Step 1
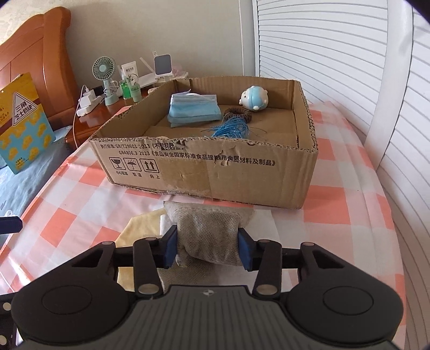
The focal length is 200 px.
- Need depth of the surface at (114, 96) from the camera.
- 0.706 m
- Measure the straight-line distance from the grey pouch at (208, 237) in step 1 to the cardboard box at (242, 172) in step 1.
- 0.070 m
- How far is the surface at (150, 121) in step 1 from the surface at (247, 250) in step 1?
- 0.296 m
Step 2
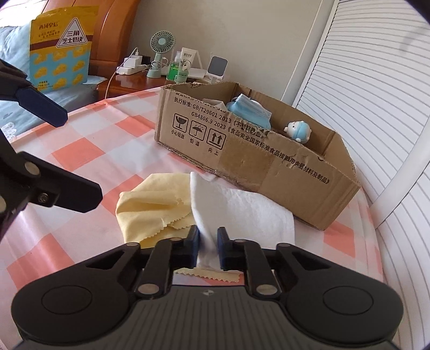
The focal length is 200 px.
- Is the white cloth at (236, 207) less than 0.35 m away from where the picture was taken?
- Yes
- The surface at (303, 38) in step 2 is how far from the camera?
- 0.701 m
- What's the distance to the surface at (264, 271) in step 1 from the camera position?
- 0.068 m
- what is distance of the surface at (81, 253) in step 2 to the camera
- 0.126 m
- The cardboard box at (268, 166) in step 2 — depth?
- 0.202 m
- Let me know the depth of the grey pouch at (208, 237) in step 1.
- 0.138 m
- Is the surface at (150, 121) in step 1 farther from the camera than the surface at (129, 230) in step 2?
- Yes
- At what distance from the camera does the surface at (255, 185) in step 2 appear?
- 0.221 m
